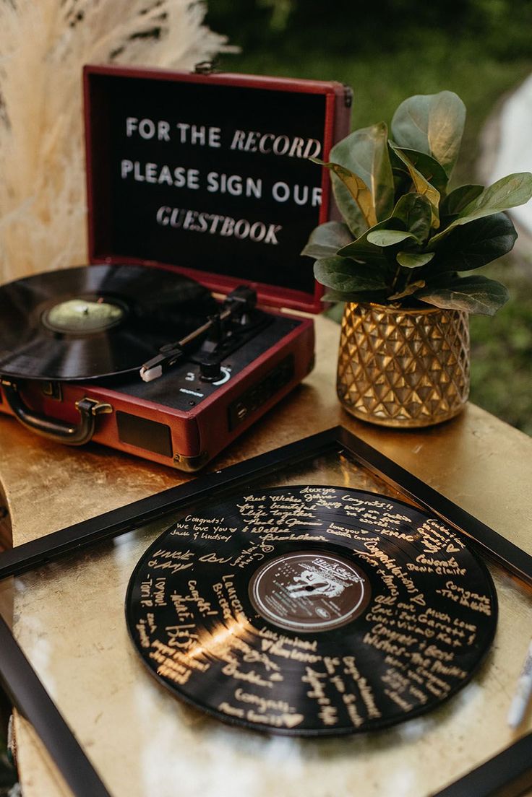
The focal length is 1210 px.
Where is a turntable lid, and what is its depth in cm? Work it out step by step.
Pixel: (211, 176)
Endpoints: (87, 133), (329, 214)
Size in the image = √((329 − 87)² + (214 − 133)²) = 255 px
Actual size ≈ 30.8 cm
Distance from the camera = focal length × actual size / size in the image = 1210 × 30.8 / 255 = 146.1 cm
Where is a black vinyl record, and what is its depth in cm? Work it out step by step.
Pixel: (311, 610)
Endpoints: (126, 606), (496, 616)
Size in the image = √((496 − 126)² + (616 − 606)²) = 370 px
Actual size ≈ 31.9 cm
Distance from the camera = focal length × actual size / size in the image = 1210 × 31.9 / 370 = 104.3 cm
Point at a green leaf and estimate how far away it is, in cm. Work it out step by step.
Pixel: (369, 164)
Endpoints: (355, 130), (389, 214)
Size in the image = √((389 − 355)² + (214 − 130)²) = 91 px
Actual size ≈ 9.4 cm
Distance from the camera = focal length × actual size / size in the image = 1210 × 9.4 / 91 = 125.0 cm
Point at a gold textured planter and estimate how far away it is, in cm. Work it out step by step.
Pixel: (403, 364)
Endpoints: (338, 359), (468, 369)
Size in the image = √((468 − 338)² + (369 − 359)²) = 130 px
Actual size ≈ 13.7 cm
Distance from the camera = focal length × actual size / size in the image = 1210 × 13.7 / 130 = 127.5 cm
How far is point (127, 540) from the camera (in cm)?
115.2
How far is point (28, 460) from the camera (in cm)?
129.6
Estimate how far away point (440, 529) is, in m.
1.126
